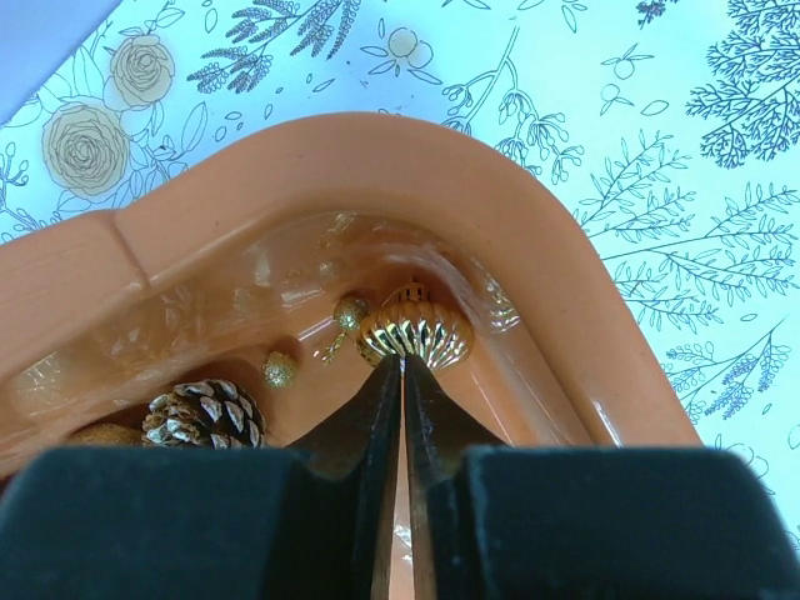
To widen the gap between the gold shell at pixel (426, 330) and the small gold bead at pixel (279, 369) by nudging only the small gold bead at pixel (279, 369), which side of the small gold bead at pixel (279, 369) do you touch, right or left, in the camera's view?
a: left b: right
b
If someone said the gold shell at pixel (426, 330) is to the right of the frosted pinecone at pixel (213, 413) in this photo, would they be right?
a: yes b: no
a
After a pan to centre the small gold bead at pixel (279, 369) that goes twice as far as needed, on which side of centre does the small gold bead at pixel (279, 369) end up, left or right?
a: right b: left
a
